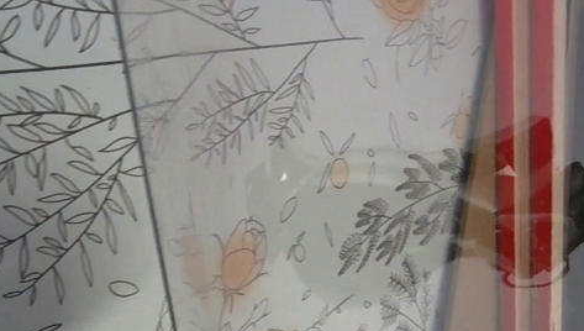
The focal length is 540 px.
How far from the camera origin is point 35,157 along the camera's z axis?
3.50 inches

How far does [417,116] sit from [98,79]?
0.131 metres

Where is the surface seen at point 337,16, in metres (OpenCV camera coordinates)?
(0.012, -0.042, 0.159)

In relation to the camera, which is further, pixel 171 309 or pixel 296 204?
pixel 296 204

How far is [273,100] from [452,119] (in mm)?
109

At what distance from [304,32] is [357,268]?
77 mm

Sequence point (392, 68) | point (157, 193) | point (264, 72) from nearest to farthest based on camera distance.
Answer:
point (157, 193) → point (264, 72) → point (392, 68)

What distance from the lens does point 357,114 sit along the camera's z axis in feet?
0.560

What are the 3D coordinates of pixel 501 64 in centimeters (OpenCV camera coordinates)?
(8.5, -4.1, 24.1)

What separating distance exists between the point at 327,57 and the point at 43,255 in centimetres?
9.8

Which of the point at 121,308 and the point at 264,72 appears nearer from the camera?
the point at 121,308

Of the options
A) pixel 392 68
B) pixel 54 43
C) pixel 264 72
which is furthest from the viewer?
pixel 392 68

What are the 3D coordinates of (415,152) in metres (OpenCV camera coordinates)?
(0.043, -0.004, 0.202)

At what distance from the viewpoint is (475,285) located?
0.823 feet

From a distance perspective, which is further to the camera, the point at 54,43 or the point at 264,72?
the point at 264,72

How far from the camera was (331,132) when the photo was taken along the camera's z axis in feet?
0.525

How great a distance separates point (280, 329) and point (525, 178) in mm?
151

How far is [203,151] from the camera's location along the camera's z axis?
0.121 meters

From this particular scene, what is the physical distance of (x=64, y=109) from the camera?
0.093 metres

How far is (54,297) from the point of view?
0.304 ft

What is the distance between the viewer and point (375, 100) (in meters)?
0.179

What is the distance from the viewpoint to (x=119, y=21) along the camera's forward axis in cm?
10.2

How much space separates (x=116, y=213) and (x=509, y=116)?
0.190 metres
